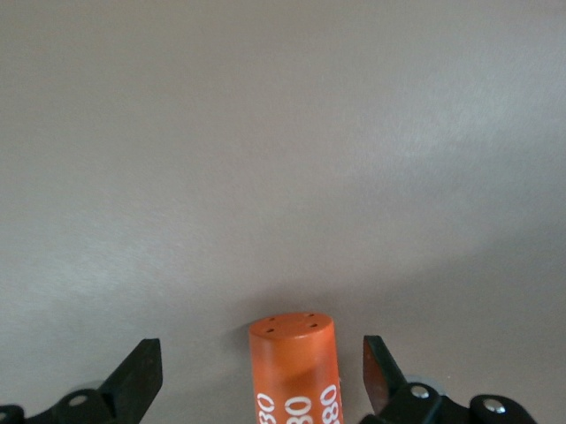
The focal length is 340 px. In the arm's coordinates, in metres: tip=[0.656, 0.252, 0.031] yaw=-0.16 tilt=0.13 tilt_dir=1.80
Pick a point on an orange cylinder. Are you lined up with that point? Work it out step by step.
Orange cylinder: pixel (294, 372)
Where the gripper would land: (264, 343)
Error right in the image ≈ 0.014 m
Error up in the image ≈ -0.012 m
Image right, in the arm's axes = (cos(yaw), sin(yaw)) = (cos(-0.16), sin(-0.16)) = (0.987, -0.159)
Image up, in the arm's axes = (-sin(yaw), cos(yaw)) = (0.159, 0.987)
Move = error right × image right + error up × image up = 0.014 × (0.987, -0.159) + (-0.012) × (0.159, 0.987) = (0.012, -0.014) m
Target = tip + move = (0.656, 0.252) + (0.012, -0.014) = (0.668, 0.238) m
Length of the move = √(0.012² + (-0.014)²) = 0.018 m
Lined up (within 0.02 m)? 0.018 < 0.02, so yes
